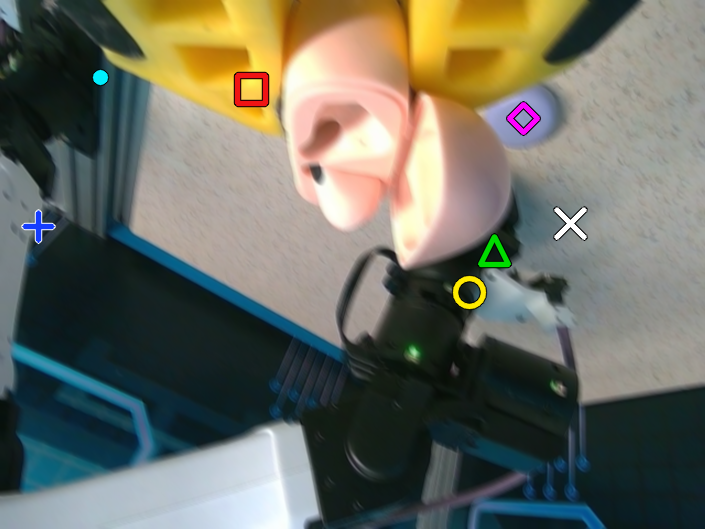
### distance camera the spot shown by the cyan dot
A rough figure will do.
Estimated at 425 millimeters.

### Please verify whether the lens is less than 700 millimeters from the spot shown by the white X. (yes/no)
yes

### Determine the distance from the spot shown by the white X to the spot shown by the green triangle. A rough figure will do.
Roughly 131 millimeters.

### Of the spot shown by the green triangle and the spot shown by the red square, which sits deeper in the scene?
The spot shown by the green triangle is the farther one.

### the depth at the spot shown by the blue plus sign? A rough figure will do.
It's 658 millimeters away.

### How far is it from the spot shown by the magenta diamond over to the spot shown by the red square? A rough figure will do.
Best guess: 286 millimeters.

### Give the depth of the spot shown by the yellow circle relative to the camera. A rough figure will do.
It's about 299 millimeters away.

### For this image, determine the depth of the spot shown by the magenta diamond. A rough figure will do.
Close to 306 millimeters.

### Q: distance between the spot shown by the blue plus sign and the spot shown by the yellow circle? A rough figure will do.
About 678 millimeters.

